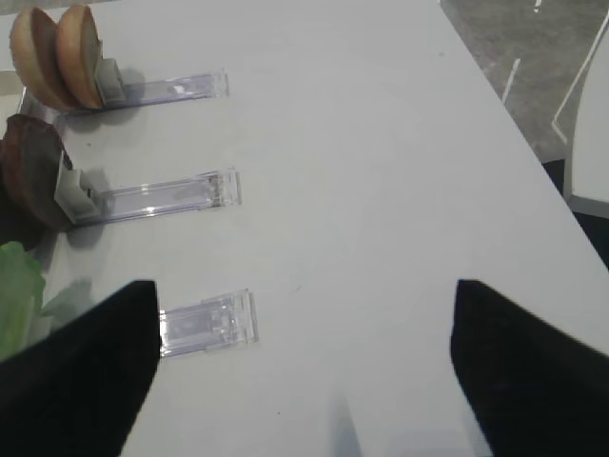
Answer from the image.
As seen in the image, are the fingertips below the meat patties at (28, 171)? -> Yes.
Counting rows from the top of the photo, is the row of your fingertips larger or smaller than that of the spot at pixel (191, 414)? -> The row number is smaller for the fingertips.
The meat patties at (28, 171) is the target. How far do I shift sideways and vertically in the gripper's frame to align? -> Move 195mm left and 26mm down.
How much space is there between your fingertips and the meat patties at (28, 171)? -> 291mm from the fingertips.
